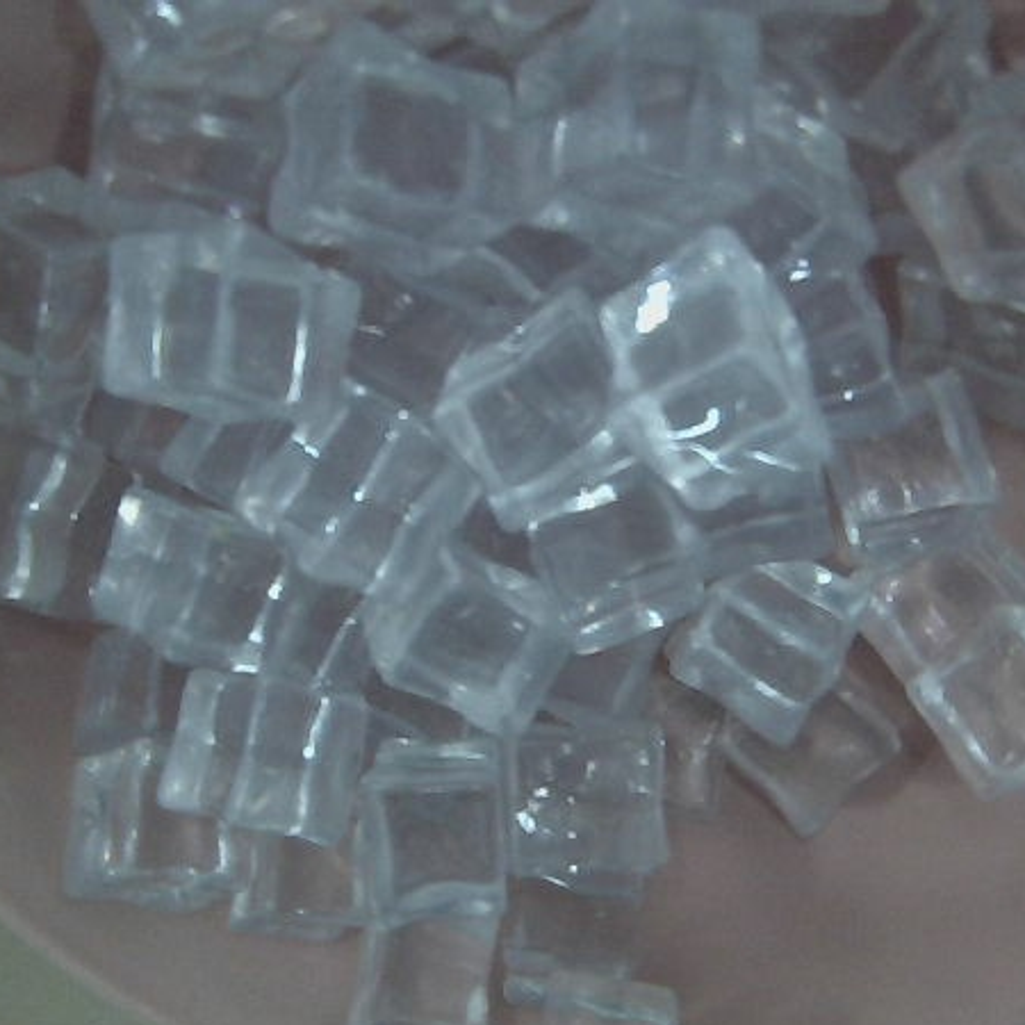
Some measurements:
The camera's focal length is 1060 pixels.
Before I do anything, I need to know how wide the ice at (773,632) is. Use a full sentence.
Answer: A gripper closing on the ice at (773,632) needs an opening of about 2.4 centimeters.
